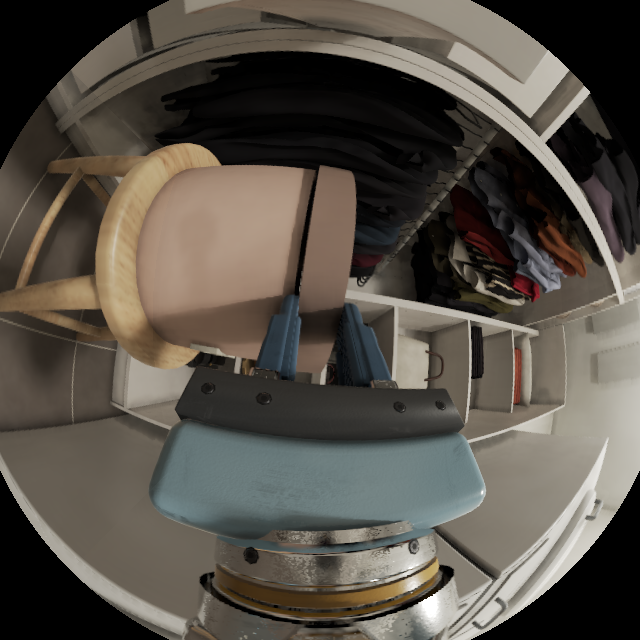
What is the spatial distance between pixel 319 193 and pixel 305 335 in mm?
104

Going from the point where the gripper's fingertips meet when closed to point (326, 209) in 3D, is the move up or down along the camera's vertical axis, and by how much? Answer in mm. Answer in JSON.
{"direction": "up", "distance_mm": 72}

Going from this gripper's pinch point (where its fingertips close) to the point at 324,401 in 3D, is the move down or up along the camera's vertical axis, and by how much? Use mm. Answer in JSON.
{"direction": "down", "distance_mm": 28}

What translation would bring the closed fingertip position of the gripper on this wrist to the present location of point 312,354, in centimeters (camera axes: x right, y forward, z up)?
(-0.5, 1.6, -3.1)

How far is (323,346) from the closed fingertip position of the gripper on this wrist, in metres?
0.025

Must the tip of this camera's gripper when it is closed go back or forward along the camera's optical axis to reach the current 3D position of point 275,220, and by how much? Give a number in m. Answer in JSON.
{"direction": "back", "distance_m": 0.019}

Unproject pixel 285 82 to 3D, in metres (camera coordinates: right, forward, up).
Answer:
(-0.060, 0.198, 0.411)

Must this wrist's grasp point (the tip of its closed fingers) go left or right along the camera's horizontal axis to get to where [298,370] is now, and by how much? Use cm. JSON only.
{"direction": "left", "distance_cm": 2.0}

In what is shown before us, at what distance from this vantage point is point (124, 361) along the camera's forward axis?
1.516ft

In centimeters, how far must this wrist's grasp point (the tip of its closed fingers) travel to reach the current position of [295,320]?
3.9

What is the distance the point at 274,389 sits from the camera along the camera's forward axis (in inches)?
2.44

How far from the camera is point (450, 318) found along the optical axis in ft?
3.053

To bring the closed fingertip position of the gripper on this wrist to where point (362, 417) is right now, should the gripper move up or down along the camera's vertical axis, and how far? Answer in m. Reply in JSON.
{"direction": "down", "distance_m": 0.032}

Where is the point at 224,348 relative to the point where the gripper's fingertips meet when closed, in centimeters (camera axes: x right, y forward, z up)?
(-8.9, 3.2, -3.0)

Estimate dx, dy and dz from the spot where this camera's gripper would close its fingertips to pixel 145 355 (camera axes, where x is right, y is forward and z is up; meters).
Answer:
(-0.167, 0.002, -0.037)

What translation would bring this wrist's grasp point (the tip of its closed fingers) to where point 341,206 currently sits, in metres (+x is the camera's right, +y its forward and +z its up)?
(0.016, -0.020, 0.076)

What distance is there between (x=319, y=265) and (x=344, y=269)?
0.017 meters

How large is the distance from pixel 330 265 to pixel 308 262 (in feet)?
0.047

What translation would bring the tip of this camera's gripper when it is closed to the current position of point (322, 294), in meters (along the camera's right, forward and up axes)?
(0.003, -0.014, 0.014)

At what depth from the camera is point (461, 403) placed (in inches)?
33.45
